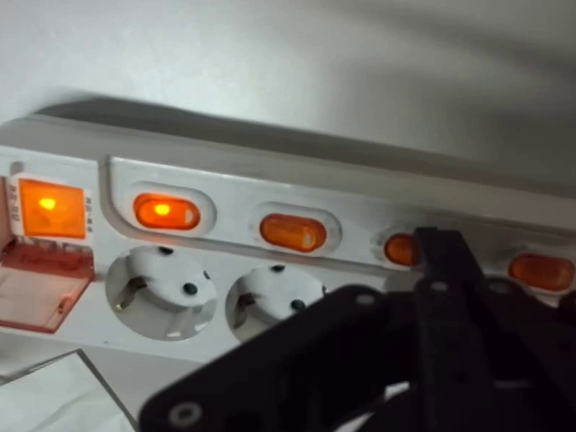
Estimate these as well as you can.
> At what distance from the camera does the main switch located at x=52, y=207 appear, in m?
Measured from the camera, the main switch located at x=52, y=207 is 0.189 meters away.
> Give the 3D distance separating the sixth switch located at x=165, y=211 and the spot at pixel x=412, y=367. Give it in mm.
The real-world distance between the sixth switch located at x=165, y=211 and the spot at pixel x=412, y=367 is approximately 98 millimeters.
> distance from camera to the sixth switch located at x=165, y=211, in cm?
From where the picture was taken, the sixth switch located at x=165, y=211 is about 18.2 centimeters away.
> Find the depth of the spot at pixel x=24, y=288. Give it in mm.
From where the picture was taken, the spot at pixel x=24, y=288 is about 186 millimeters away.
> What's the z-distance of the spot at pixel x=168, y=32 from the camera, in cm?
From the viewpoint of this photo, the spot at pixel x=168, y=32 is 19.3 centimeters away.
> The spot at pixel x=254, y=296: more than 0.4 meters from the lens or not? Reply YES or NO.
NO
